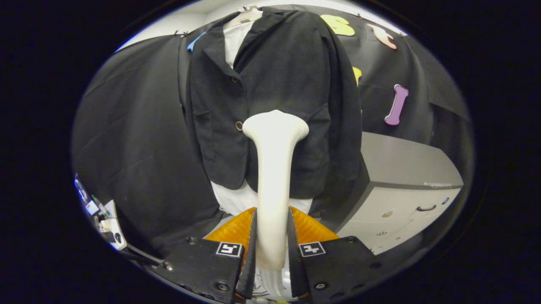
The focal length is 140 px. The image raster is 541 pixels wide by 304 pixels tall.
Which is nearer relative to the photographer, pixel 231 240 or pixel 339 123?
pixel 231 240

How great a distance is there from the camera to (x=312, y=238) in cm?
7.4

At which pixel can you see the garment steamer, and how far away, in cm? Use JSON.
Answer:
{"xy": [274, 169], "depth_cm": 13.6}

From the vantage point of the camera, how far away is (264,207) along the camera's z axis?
118 millimetres

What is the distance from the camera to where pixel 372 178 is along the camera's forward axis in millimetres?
229

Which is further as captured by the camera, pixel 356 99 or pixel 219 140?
pixel 219 140

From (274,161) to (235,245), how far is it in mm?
98

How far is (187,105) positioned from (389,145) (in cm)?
64.9

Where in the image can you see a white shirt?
(233,40)

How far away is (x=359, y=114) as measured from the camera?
226 millimetres

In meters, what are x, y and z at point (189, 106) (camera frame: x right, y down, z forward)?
(-0.238, -0.156, 0.307)

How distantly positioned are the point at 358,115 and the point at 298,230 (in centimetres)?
25.9

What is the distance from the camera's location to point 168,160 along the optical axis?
2.343 feet

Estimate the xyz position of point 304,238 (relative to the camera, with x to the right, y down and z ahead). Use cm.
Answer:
(2.1, 6.8, 7.6)

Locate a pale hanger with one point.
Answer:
(247,15)

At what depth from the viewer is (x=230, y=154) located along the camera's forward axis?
33.1 centimetres

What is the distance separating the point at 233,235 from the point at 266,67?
291 mm

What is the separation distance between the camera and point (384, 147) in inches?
12.89

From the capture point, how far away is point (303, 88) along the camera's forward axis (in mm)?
221

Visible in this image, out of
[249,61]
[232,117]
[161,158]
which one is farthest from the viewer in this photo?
[161,158]
